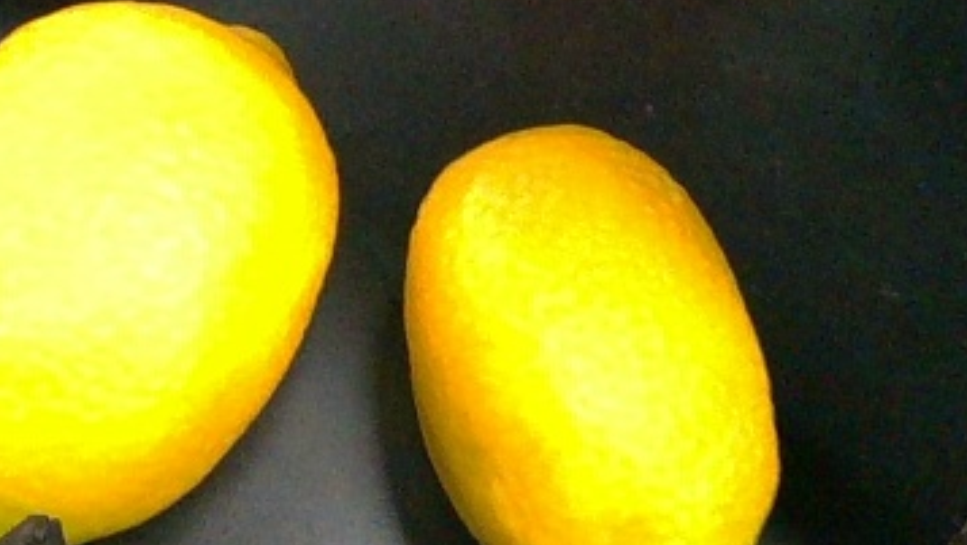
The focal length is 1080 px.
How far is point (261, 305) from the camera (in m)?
0.15
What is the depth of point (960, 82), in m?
0.23
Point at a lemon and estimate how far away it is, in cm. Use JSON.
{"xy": [93, 264], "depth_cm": 13.6}
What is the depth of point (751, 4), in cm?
23.5
